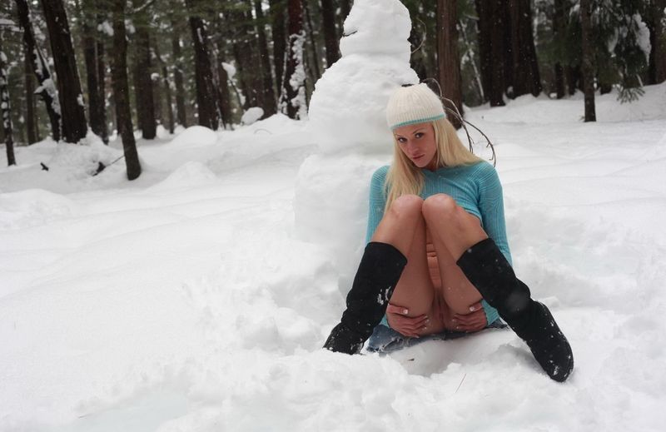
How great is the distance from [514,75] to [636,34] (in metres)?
4.51

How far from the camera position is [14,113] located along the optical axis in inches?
1035

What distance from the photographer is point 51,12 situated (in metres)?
8.38

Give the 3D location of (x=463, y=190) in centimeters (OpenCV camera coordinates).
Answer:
(60, -12, 227)

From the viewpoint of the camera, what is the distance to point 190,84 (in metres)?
20.0

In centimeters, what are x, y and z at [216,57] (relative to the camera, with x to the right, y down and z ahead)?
(-401, -549, 1708)

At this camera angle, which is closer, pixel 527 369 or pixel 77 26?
pixel 527 369

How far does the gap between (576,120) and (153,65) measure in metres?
13.6

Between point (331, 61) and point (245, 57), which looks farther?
point (245, 57)

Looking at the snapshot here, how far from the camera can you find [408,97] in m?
2.22

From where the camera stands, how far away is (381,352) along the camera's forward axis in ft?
7.59

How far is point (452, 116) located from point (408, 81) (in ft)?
17.7

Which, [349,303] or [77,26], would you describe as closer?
[349,303]

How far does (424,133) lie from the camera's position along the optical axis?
225 centimetres

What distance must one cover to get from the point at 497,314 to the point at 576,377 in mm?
525

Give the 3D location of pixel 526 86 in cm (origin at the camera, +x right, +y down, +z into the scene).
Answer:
(569, -379, 1452)

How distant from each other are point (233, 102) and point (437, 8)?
31.0m

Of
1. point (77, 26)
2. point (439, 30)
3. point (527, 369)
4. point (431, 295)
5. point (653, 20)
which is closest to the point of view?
point (527, 369)

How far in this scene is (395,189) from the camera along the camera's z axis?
7.60ft

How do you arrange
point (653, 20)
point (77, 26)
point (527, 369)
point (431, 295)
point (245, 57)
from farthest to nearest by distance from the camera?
point (245, 57) → point (77, 26) → point (653, 20) → point (431, 295) → point (527, 369)

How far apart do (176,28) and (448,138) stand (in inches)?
577

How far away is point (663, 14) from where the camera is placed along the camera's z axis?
366 inches

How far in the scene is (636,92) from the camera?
36.8 feet
